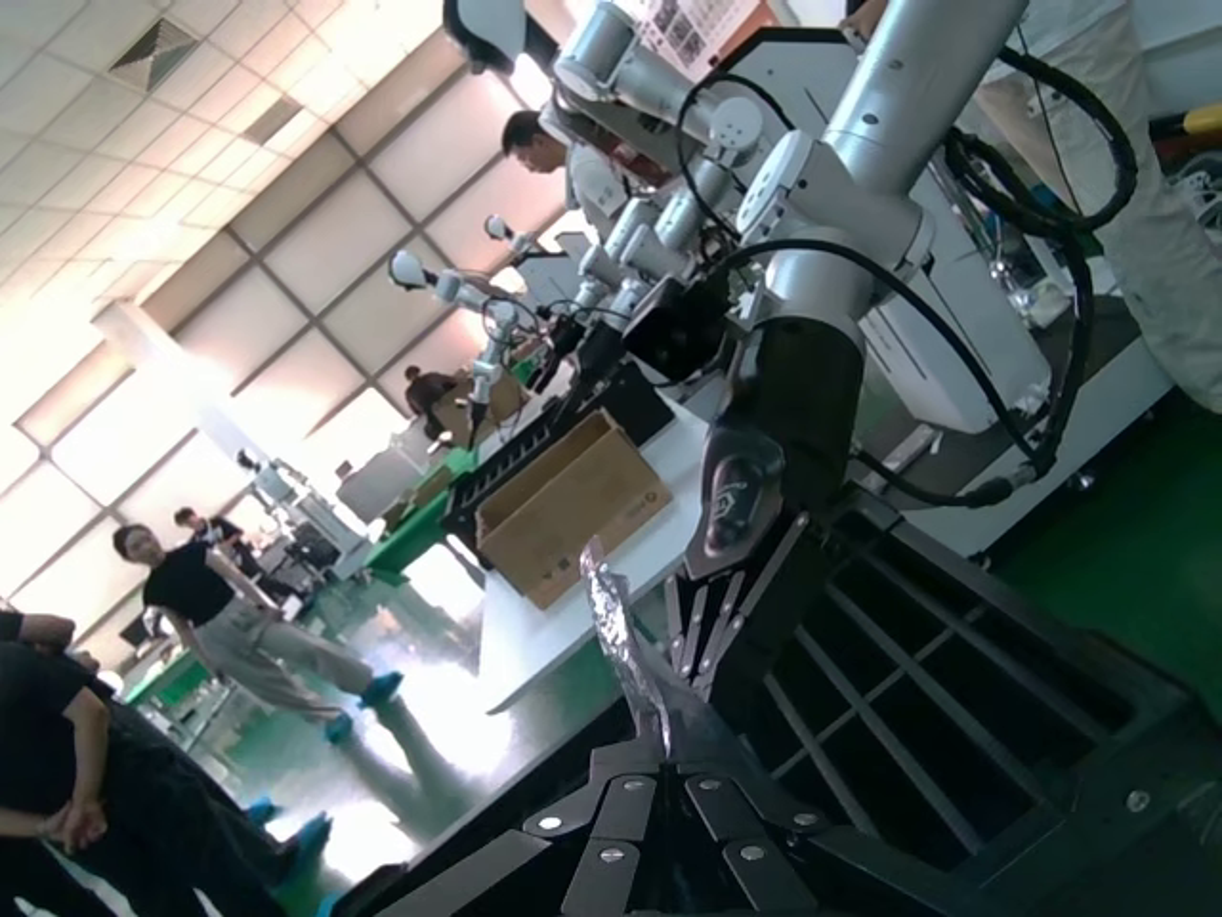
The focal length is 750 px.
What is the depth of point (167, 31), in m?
4.177
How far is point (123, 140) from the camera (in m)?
4.673
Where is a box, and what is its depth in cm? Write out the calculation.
Pixel: (592, 486)
Endpoints: (498, 569), (636, 451)
Apparent size = √((636 - 498)² + (569 - 451)²) = 182 px
Actual size ≈ 30.0 cm
Depth = focal length × actual size / apparent size = 750 × 30.0 / 182 = 123.6 cm
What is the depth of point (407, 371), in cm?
666.1
